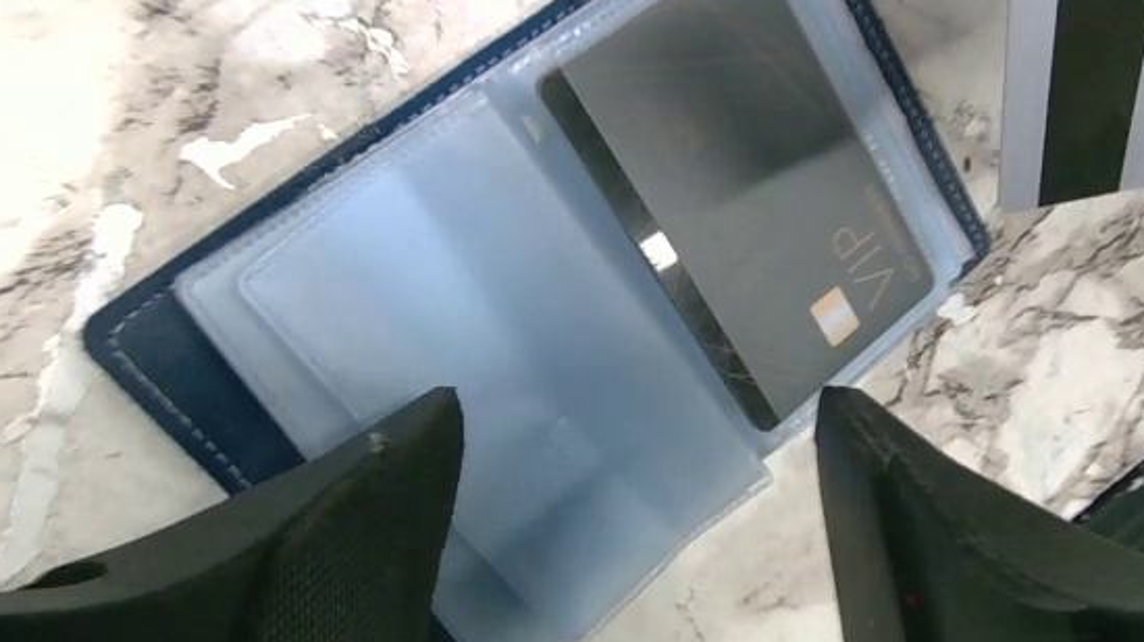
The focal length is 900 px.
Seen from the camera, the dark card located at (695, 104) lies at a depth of 18 centimetres.
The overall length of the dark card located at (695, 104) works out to 8 centimetres.
